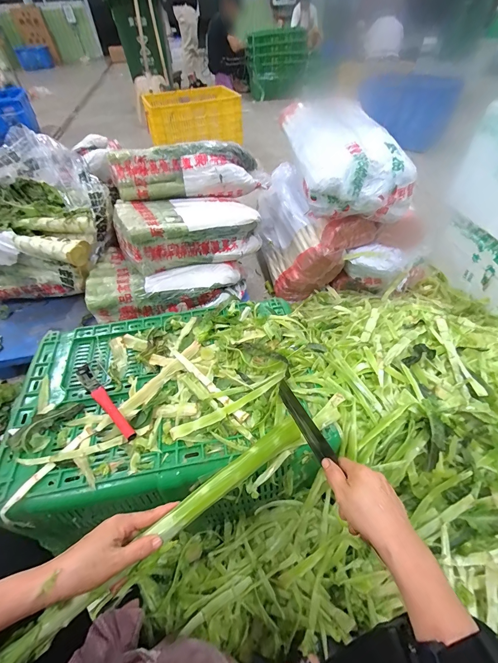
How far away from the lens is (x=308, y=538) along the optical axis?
0.559 m

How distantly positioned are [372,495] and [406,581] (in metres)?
0.079

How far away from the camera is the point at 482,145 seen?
942mm

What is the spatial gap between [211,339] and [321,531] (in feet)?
1.418

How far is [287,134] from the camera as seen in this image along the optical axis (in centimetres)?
120.5

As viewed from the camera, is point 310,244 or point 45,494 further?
point 310,244

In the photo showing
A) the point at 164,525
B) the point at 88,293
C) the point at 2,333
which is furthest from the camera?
the point at 2,333

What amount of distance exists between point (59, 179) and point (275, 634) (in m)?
1.515

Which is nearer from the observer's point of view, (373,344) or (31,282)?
(373,344)

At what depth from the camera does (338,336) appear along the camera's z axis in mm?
815

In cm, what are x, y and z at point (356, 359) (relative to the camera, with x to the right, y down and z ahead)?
(23.0, 6.1, 63.7)

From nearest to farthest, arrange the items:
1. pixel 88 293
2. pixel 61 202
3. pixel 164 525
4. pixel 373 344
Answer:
pixel 164 525 → pixel 373 344 → pixel 88 293 → pixel 61 202

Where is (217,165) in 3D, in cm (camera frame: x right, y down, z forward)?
(-10.4, -55.9, 100.2)

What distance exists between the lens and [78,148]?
1.092 m

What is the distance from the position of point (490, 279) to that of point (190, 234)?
1043 millimetres

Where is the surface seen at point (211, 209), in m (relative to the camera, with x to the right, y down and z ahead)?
(-0.125, -0.410, 0.999)

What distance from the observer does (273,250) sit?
1.280m

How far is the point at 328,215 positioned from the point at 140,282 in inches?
26.18

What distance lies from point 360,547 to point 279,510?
158 millimetres

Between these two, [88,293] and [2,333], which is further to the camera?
[2,333]

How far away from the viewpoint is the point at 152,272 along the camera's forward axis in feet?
3.117

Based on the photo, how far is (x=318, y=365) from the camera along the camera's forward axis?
1.972ft

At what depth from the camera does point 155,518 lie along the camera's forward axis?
0.380 m
